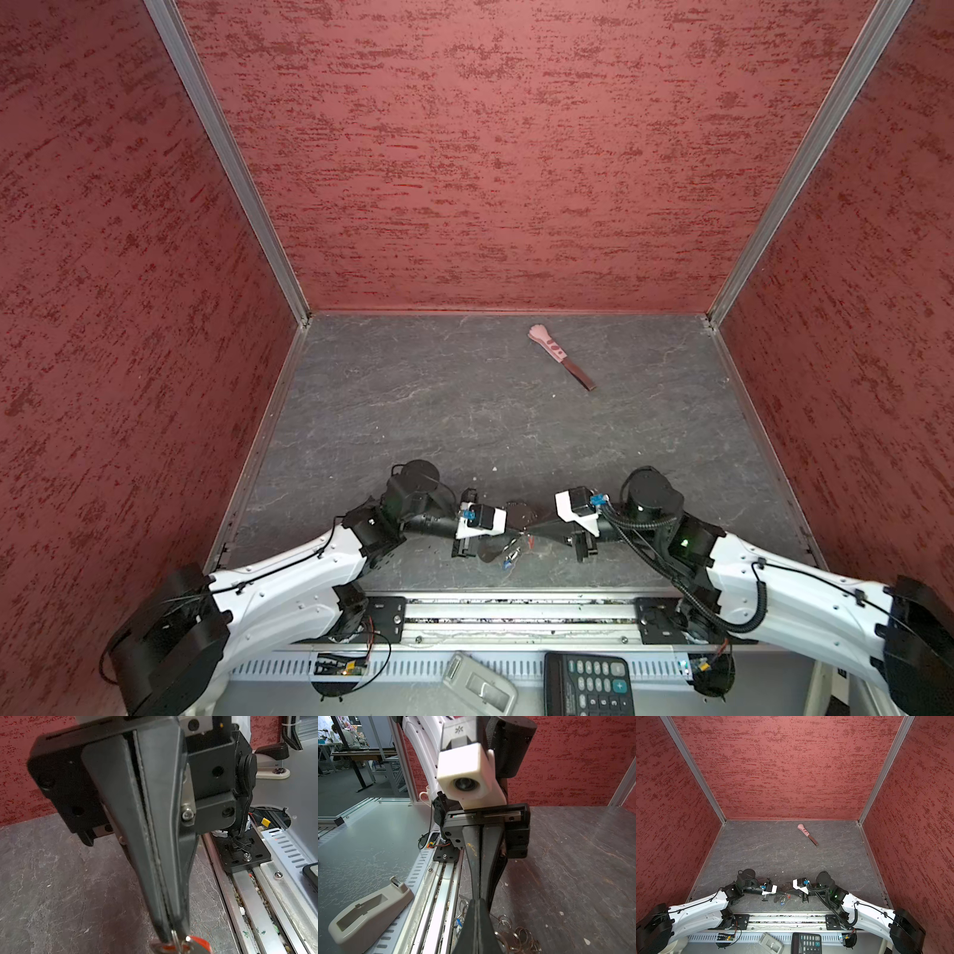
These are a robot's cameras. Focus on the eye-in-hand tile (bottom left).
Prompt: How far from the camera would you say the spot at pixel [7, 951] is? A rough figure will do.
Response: 338 mm.

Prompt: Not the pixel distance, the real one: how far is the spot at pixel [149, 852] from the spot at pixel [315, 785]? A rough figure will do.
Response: 501 mm.

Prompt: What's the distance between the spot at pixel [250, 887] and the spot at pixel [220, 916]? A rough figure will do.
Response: 59 mm.

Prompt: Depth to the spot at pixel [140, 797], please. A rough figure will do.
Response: 98 mm.

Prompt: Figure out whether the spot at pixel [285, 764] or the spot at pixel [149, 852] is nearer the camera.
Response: The spot at pixel [149, 852].

